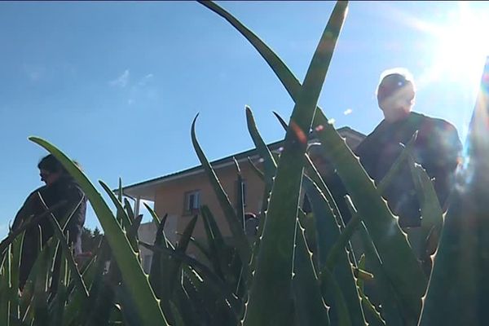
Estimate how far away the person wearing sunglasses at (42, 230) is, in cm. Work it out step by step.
Edges: (40, 160), (27, 278)
True size ≈ 32.5 cm
Size in the image = sqrt((40 - 27)^2 + (278 - 160)^2) = 119 px
Focal length ≈ 580 px
Depth = focal length * true size / size in the image = 580 * 32.5 / 119 = 158.4 cm
